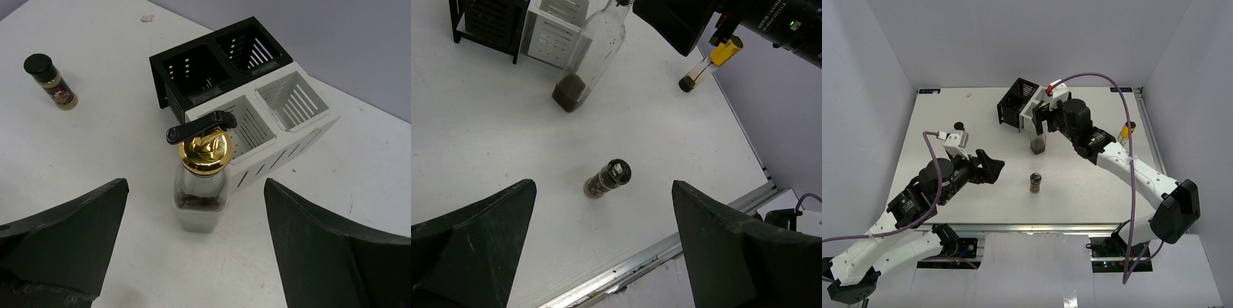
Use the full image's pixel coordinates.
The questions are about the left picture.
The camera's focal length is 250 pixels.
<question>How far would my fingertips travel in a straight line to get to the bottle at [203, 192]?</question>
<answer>6.5 cm</answer>
